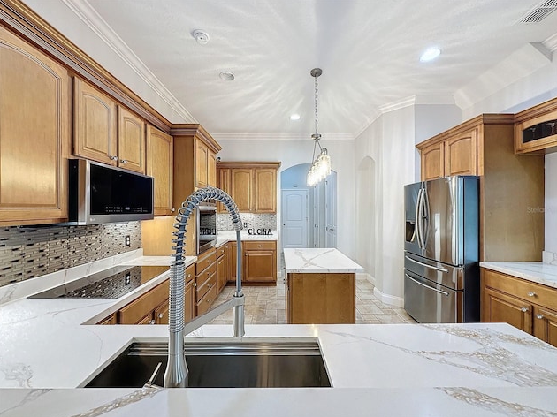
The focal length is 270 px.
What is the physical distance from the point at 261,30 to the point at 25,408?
103 inches

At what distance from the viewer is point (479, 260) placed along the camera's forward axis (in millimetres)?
2611

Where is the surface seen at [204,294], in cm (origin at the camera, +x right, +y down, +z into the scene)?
(-92, 107, 333)

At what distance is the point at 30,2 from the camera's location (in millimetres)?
1627

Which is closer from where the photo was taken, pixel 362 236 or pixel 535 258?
pixel 535 258

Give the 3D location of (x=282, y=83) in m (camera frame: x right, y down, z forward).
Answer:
(0.05, -1.49, 3.22)

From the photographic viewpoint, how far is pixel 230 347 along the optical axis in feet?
3.21

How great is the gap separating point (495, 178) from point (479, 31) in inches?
52.1

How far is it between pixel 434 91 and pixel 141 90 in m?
3.61

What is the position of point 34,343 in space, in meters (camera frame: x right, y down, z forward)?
(-0.93, 0.52, 1.02)

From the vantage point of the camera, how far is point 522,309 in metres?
2.12

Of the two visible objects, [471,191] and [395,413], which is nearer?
[395,413]

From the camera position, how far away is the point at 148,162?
262cm

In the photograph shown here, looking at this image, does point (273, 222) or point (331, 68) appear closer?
point (331, 68)

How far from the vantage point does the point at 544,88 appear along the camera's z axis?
260 centimetres

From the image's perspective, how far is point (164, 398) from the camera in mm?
586

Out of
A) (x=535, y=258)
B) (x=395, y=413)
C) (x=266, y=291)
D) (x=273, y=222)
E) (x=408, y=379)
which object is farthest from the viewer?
(x=273, y=222)

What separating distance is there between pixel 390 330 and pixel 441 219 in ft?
7.14

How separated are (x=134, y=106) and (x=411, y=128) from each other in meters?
3.42

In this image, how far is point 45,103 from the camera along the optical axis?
146 centimetres

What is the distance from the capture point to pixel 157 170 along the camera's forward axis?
282 centimetres

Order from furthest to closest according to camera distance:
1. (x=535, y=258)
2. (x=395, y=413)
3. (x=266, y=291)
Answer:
(x=266, y=291)
(x=535, y=258)
(x=395, y=413)

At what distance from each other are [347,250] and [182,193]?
3468mm
